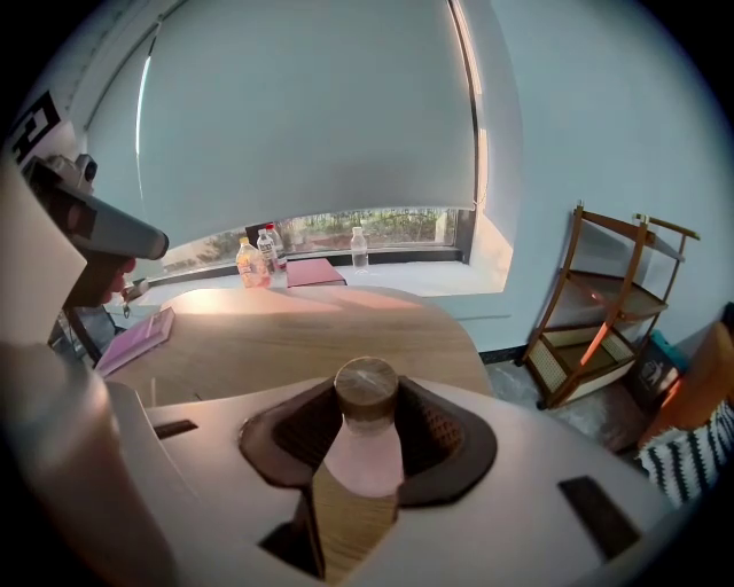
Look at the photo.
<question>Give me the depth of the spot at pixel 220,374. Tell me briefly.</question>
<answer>The distance from the camera to the spot at pixel 220,374 is 203 millimeters.</answer>
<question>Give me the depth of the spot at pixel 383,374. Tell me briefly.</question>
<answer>The distance from the camera to the spot at pixel 383,374 is 91 millimeters.</answer>
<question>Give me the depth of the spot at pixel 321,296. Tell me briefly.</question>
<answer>The distance from the camera to the spot at pixel 321,296 is 384 millimeters.</answer>
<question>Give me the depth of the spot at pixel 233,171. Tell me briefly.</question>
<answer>The distance from the camera to the spot at pixel 233,171 is 488 millimeters.</answer>
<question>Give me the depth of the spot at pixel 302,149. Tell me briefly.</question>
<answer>The distance from the camera to the spot at pixel 302,149 is 472 millimeters.</answer>
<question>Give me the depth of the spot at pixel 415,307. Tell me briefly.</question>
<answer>The distance from the camera to the spot at pixel 415,307 is 318 millimeters.</answer>
